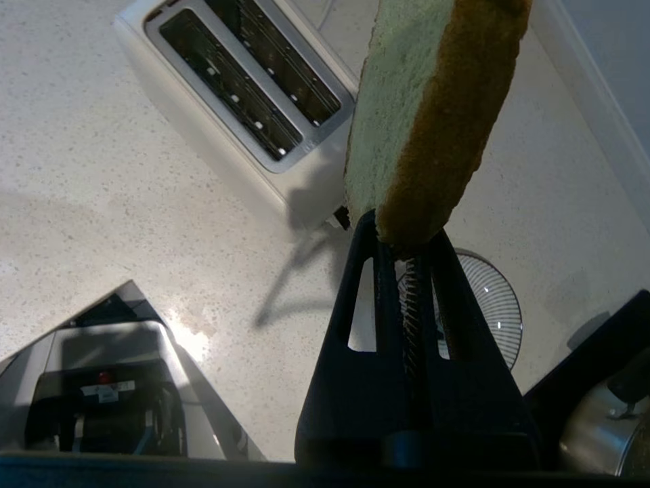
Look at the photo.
what is distance of pixel (x=76, y=200) to the camera
46.9 centimetres
what is distance of pixel (x=104, y=89) to the camera
47.7 centimetres
what is distance of pixel (x=581, y=268) to the camera
57.6 centimetres
what is distance of pixel (x=316, y=131) to the camera
35.0 centimetres
